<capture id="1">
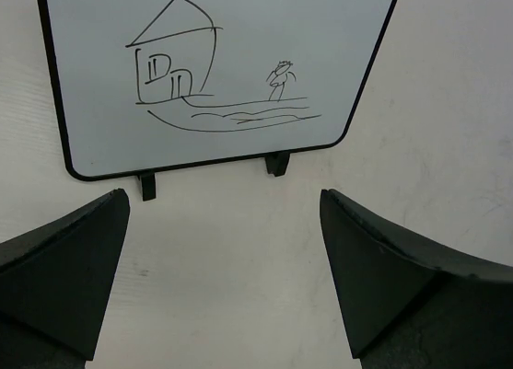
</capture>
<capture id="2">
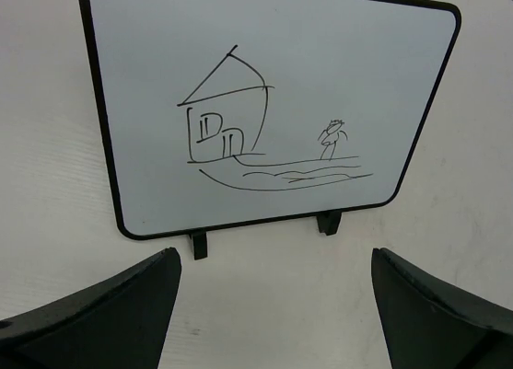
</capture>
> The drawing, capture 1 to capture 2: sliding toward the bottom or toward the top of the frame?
Toward the bottom
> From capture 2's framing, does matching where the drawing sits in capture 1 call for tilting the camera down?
Yes
